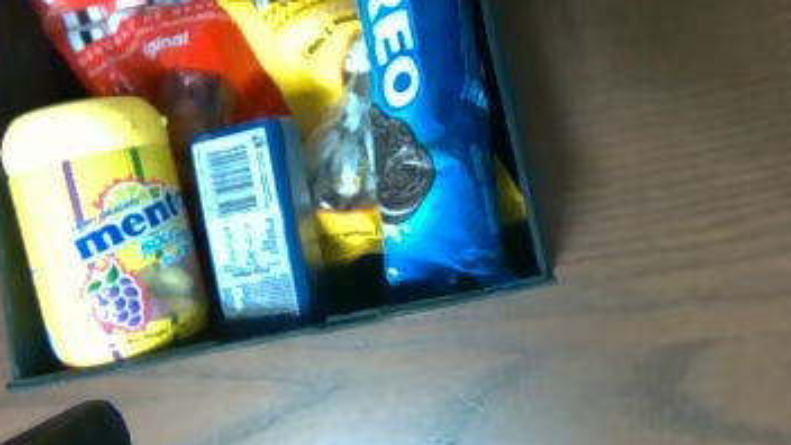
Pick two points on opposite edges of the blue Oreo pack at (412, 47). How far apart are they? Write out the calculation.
Actual size ≈ 3.6 cm
Edge pixels: (369, 52), (474, 40)
Size in pixels = √((474 - 369)² + (52 - 40)²) = 106 px
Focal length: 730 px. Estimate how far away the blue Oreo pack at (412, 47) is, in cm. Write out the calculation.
Depth = focal length · actual size / size in pixels = 730 · 3.6 / 106 = 24.8 cm
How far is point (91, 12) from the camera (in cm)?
30.3
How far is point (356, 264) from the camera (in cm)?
27.9
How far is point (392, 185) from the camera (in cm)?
24.6
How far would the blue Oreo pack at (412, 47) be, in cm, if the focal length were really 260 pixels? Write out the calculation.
Depth = focal length · actual size / size in pixels = 260 · 3.6 / 106 = 8.8 cm
